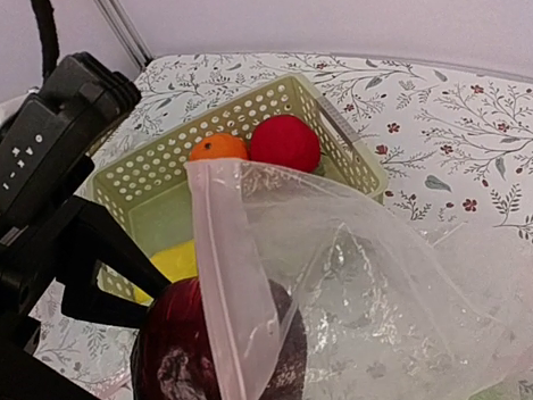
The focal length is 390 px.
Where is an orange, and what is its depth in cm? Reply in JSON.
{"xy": [222, 146], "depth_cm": 42.6}
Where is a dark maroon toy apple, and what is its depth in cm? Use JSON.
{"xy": [174, 373], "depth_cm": 12.6}
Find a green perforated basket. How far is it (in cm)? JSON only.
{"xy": [143, 186], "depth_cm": 49.9}
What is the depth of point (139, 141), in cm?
60.3
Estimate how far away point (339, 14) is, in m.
0.51
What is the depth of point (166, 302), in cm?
14.2
